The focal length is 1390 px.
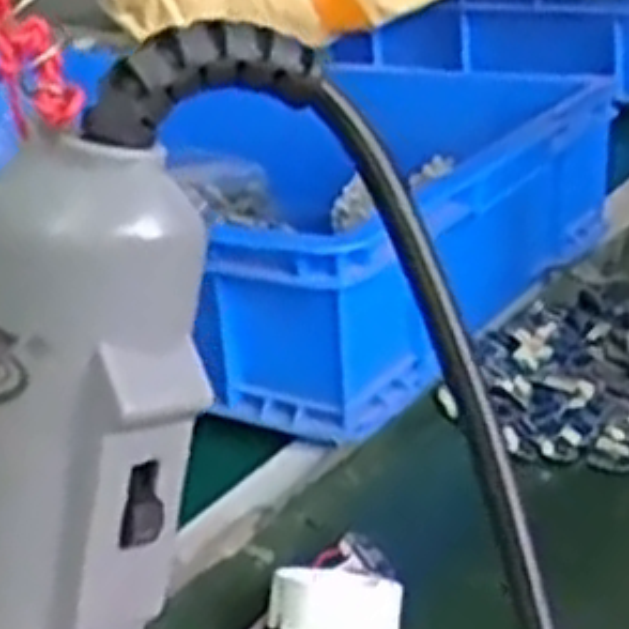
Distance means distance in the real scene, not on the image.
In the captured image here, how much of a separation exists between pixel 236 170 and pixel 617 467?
0.413 metres

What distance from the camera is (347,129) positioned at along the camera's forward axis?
0.646 feet

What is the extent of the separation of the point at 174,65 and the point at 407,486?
53.2 cm

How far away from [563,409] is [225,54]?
0.607m

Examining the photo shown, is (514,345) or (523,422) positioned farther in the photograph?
(514,345)

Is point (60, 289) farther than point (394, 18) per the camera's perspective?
No

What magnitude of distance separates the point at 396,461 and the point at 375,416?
4.6 centimetres

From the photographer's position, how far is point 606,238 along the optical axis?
1.045 metres

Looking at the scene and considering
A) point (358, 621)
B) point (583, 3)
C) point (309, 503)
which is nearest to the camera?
point (358, 621)

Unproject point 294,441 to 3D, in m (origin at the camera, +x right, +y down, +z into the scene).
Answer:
(-0.011, 0.070, 0.762)

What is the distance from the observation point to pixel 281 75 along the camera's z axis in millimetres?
191

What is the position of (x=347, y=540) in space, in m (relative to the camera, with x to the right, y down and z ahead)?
(0.015, 0.105, 0.647)

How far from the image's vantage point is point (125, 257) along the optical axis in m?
0.188

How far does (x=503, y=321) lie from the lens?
0.879m

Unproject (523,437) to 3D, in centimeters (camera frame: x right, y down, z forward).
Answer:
(11.3, 6.7, 75.1)

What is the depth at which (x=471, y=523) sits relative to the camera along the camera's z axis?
651 mm

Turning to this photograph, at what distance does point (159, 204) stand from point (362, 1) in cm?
124.4

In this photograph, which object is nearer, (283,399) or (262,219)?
(283,399)

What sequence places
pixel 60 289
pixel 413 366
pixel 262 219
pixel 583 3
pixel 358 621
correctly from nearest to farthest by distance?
pixel 60 289, pixel 358 621, pixel 413 366, pixel 262 219, pixel 583 3

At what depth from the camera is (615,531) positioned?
26.92 inches

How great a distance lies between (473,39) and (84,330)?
4.279 feet

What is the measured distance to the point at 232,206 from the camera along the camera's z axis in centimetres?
102.0

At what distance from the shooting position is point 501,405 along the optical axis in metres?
0.779
